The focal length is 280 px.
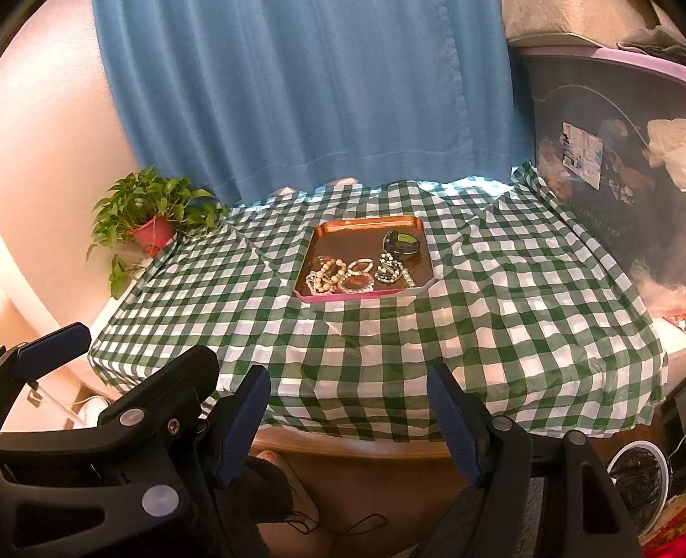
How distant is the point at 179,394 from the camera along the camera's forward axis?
0.067 meters

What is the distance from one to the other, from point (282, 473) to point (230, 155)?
89.7cm

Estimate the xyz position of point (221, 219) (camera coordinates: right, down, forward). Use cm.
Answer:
(-39.6, -19.6, 84.5)

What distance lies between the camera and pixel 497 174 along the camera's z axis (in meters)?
0.670

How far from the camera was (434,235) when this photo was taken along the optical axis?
57.8 centimetres

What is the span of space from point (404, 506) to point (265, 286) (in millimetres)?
677

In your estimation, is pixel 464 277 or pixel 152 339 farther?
pixel 152 339

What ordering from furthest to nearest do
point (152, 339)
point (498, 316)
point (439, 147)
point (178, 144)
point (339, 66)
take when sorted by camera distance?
point (178, 144) → point (439, 147) → point (339, 66) → point (152, 339) → point (498, 316)

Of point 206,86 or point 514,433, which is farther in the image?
point 206,86

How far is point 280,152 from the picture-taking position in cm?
79.9

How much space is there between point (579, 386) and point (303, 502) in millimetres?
680

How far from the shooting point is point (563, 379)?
276 millimetres

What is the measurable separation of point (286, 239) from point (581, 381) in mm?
670

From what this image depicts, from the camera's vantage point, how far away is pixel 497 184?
2.351 ft

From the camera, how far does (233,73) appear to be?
61.6 centimetres

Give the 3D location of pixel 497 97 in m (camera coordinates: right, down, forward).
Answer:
(0.386, -0.469, 0.524)

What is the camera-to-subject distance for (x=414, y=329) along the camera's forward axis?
403mm

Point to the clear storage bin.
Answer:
(583, 155)
